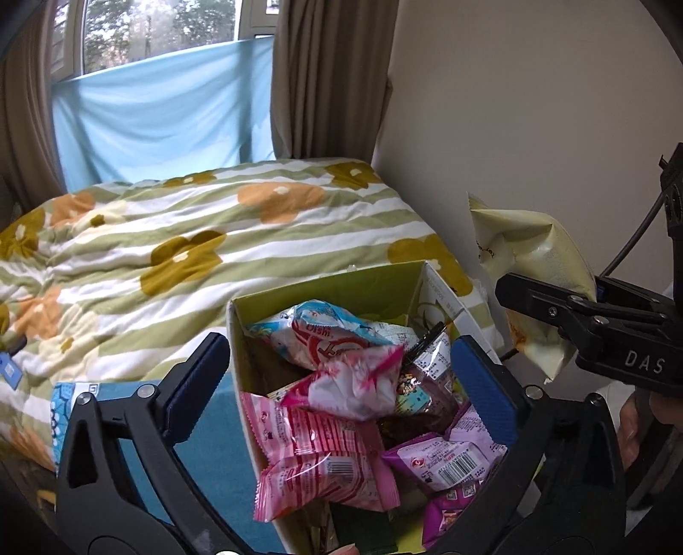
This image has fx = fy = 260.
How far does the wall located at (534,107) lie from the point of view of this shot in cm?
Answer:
45 cm
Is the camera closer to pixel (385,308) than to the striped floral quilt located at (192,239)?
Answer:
yep
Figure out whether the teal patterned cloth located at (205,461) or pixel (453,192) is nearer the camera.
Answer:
the teal patterned cloth located at (205,461)
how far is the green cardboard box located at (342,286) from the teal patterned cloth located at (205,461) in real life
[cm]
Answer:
28 cm
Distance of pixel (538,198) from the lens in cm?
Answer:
52 cm
